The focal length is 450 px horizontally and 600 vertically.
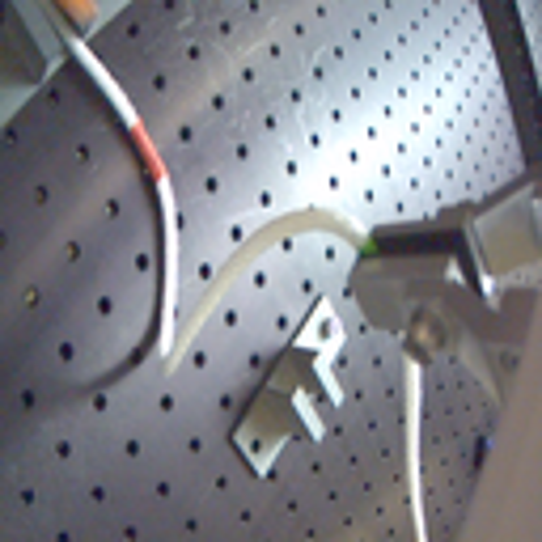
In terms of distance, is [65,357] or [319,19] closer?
[65,357]

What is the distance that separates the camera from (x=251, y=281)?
9.85 inches

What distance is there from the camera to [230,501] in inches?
9.53

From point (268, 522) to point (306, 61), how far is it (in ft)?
0.72

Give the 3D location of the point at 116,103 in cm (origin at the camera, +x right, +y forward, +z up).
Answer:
(-7.4, 19.4, 6.0)

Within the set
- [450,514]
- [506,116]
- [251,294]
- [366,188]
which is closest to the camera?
[251,294]

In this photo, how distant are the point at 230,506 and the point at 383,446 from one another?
13.2 cm

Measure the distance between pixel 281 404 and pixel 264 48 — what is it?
0.510 feet

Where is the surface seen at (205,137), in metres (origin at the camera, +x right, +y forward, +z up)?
(-0.037, 0.231, 0.055)

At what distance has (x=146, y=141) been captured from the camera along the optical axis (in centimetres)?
20.3

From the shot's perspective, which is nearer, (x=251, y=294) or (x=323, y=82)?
(x=251, y=294)

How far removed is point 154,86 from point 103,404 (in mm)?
124

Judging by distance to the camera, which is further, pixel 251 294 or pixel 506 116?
pixel 506 116

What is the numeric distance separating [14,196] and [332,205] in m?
0.19

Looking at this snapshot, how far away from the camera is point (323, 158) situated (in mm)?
280

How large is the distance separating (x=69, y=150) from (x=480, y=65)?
1.311 ft

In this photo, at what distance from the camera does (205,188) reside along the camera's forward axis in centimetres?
23.1

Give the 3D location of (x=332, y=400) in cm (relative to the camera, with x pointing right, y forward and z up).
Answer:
(3.3, 24.9, -5.4)

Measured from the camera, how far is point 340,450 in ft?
0.96

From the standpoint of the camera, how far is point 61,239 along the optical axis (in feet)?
0.61

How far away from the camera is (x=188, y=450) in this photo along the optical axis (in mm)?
227

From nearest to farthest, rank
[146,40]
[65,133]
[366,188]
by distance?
[65,133] < [146,40] < [366,188]

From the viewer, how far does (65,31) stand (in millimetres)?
176
